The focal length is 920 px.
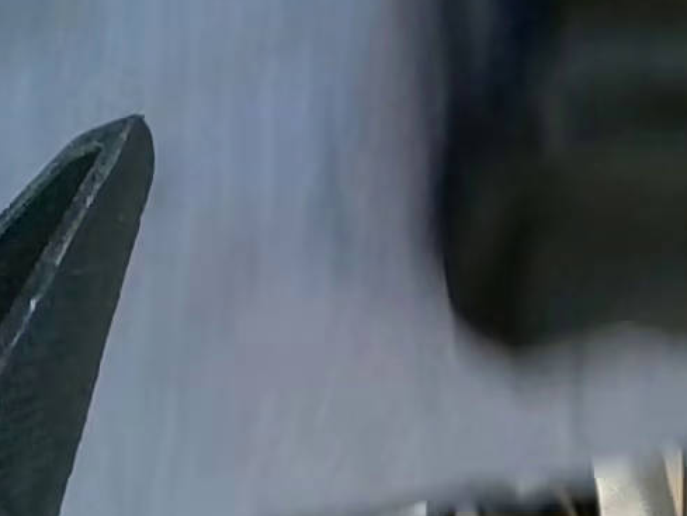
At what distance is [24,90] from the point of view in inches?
5.63

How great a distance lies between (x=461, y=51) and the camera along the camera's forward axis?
0.177 m

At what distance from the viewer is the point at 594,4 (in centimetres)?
17.9

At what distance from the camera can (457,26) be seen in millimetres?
174

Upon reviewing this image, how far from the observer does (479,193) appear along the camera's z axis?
0.612ft

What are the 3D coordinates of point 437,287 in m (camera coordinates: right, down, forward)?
(0.021, 0.006, 0.200)

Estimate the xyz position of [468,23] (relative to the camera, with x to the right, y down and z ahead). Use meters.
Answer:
(0.025, -0.046, 0.176)

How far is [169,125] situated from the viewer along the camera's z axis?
154mm

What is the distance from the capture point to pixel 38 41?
0.142 meters

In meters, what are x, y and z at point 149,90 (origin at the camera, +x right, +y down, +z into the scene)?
(-0.031, -0.027, 0.150)

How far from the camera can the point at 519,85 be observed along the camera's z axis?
0.599 feet

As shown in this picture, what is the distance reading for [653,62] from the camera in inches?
7.23
